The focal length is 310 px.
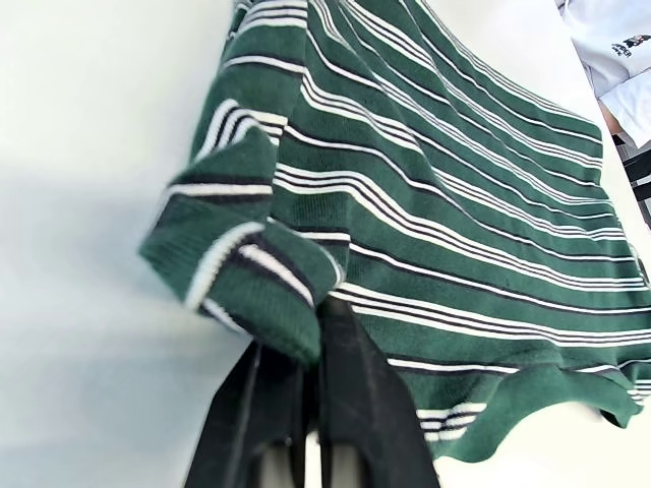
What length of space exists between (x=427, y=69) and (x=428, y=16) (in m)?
0.053

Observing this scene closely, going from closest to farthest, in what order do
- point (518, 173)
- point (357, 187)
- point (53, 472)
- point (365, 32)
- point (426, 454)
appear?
point (426, 454) < point (53, 472) < point (357, 187) < point (365, 32) < point (518, 173)

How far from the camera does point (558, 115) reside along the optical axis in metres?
0.294

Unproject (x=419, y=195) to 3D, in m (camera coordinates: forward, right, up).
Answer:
(0.150, 0.047, 0.033)

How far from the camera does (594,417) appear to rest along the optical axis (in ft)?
0.688

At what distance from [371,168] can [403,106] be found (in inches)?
2.60

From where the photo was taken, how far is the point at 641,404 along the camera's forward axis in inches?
8.65

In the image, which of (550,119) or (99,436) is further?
(550,119)

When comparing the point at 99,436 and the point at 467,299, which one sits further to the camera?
the point at 467,299

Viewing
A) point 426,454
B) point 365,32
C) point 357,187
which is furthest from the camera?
point 365,32

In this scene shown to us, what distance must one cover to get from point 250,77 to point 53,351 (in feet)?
0.332

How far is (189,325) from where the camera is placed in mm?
103

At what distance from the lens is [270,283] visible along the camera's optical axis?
0.065m

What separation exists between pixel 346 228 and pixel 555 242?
0.667 feet

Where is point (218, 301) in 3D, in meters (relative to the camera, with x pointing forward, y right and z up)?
(0.062, -0.021, -0.008)

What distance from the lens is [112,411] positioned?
9.0 centimetres

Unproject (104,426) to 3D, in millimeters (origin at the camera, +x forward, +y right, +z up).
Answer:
(88, -63, -47)

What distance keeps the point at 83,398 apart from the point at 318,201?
0.096 meters

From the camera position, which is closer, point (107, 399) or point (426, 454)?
point (426, 454)

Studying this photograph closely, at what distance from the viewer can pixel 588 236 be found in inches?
10.45

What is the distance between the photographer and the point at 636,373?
215mm

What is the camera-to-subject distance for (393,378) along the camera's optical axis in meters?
0.062

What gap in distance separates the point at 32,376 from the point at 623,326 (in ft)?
1.130
